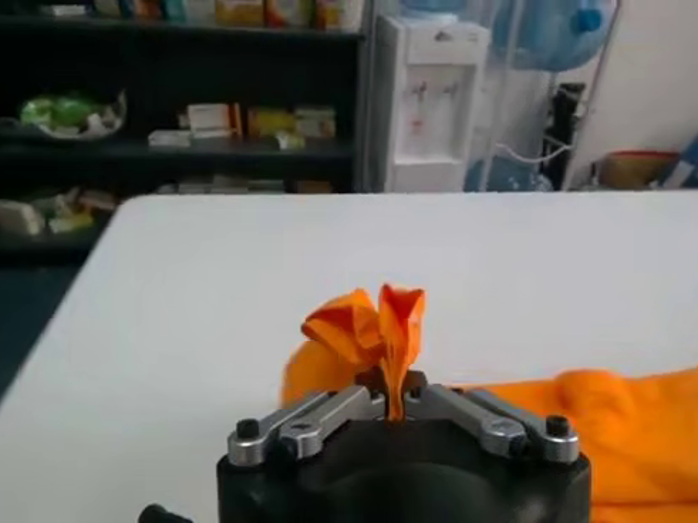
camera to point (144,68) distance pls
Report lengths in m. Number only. 1.63
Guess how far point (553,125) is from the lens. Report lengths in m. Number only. 1.86
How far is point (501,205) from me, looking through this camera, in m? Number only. 0.62
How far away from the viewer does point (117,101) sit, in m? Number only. 1.67
